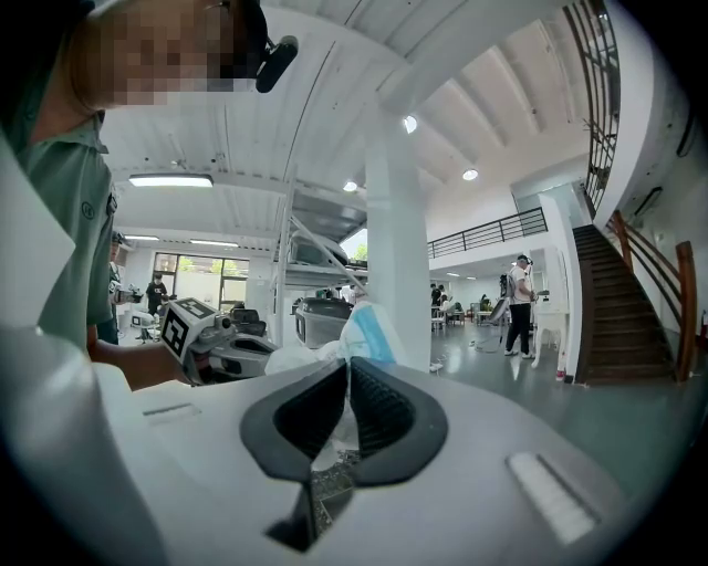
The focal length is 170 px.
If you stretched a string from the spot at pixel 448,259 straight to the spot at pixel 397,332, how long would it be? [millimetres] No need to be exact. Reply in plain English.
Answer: As the crow flies, the spot at pixel 448,259 to the spot at pixel 397,332 is 6705 millimeters.
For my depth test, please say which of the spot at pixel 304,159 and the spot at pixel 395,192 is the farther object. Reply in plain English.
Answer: Between the spot at pixel 304,159 and the spot at pixel 395,192, the greater distance from the camera belongs to the spot at pixel 304,159.
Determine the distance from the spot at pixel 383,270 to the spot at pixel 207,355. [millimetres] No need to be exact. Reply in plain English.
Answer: The Euclidean distance from the spot at pixel 383,270 to the spot at pixel 207,355 measures 725 millimeters.
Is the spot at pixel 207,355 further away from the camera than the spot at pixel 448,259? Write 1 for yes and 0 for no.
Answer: 0
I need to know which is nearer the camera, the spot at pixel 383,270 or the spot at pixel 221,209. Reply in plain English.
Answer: Of the spot at pixel 221,209 and the spot at pixel 383,270, the one nearer the lens is the spot at pixel 383,270.
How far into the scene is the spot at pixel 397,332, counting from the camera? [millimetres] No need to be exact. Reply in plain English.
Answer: Along the camera's viewing axis, the spot at pixel 397,332 is 688 millimeters out.
